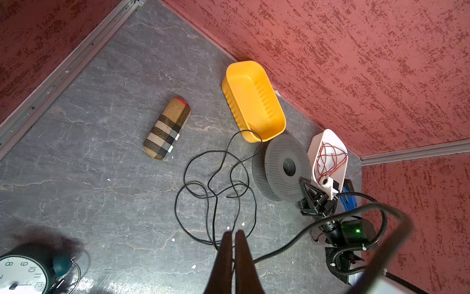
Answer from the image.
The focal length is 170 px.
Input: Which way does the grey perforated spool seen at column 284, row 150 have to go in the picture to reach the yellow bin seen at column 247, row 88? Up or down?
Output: up
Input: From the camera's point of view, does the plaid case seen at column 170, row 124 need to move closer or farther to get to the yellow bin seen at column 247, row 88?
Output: farther
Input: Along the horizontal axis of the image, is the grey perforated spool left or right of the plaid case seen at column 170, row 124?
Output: right
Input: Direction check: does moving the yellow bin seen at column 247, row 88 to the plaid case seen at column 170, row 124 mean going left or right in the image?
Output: left
